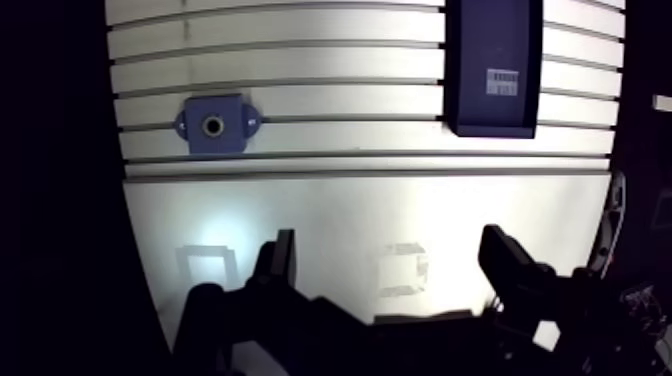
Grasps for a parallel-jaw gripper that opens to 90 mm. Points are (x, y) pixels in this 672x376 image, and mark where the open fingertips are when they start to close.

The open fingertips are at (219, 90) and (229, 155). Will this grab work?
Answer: Yes

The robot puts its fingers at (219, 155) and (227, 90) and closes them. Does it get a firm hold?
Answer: Yes

